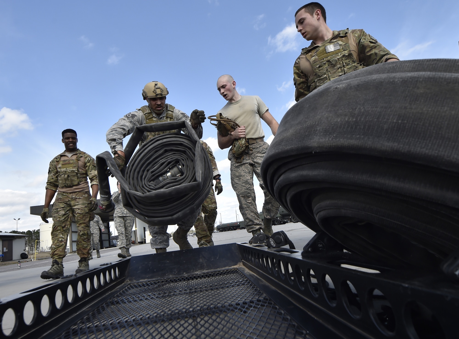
Query: Please estimate how far the black folded hose roll @ (164, 167) lies from the camouflage trousers @ (247, 188). Answer in centimetres.
Result: 131 cm
Query: Compute the depth of the camouflage trousers @ (247, 188) in camera coordinates. Answer in centimetres.
Result: 348 cm
Query: Distance of the black folded hose roll @ (164, 167) from the lens? Answer in centimetres.
Result: 238 cm
Query: From the camera, how far is the spot at (365, 169)? Answer in centimetres.
Result: 102 cm
Query: What's the distance from my viewpoint to the airman wearing tan t-shirt @ (251, 157)? Answer in centimetres.
Result: 356 cm
Query: Which has the lower depth value, the spot at (331, 158) or the airman wearing helmet @ (153, 117)?
Result: the spot at (331, 158)
Query: Work out how far the spot at (401, 288) is from the camera's viewpoint. Answer in centimetres.
Result: 98 cm
Query: Check: the spot at (429, 153) nearer than 40 cm to camera? Answer yes or no.
Result: no
